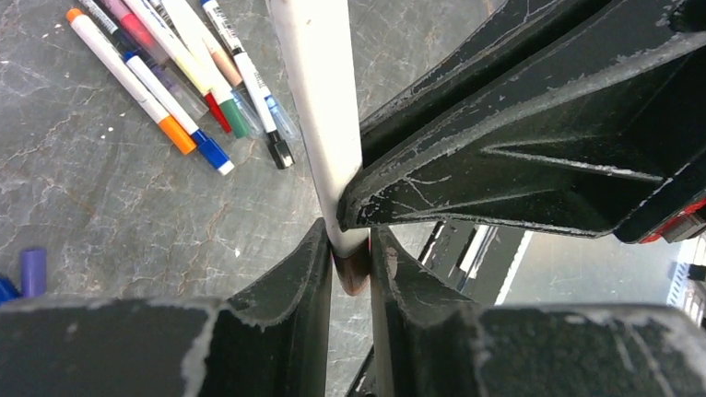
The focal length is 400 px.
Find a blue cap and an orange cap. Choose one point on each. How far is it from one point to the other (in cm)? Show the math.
Blue cap: pixel (209, 148), depth: about 30.7 cm
Orange cap: pixel (169, 125), depth: about 29.6 cm
Offset across the image: about 3.1 cm
Depth offset = 30.7 - 29.6 = 1.1 cm
Total distance = sqrt(offset across the image^2 + depth offset^2) = sqrt(3.1^2 + 1.1^2) = 3.3 cm
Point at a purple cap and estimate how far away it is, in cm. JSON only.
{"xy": [32, 254], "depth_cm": 25.4}
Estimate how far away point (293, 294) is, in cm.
7.9
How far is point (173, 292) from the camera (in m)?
0.301
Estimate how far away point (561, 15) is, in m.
0.088
